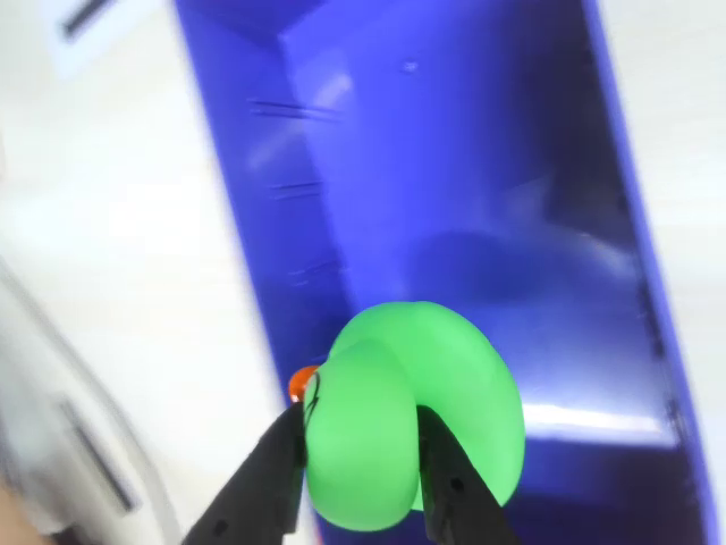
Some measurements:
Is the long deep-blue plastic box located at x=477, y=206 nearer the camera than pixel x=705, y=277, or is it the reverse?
Pixel x=705, y=277.
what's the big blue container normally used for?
storing or carrying things
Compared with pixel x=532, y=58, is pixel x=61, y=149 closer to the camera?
No.
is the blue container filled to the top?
no, it's mostly empty
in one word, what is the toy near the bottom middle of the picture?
duck
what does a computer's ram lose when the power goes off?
the data stored in it
